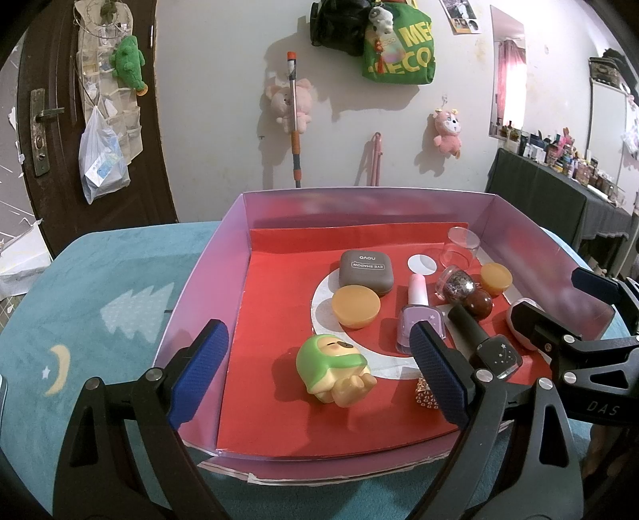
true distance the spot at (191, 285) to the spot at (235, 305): 7.1 cm
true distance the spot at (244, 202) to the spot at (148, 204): 101.4 cm
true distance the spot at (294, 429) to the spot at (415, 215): 24.0 cm
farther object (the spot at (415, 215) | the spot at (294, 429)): the spot at (415, 215)
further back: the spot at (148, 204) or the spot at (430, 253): the spot at (148, 204)
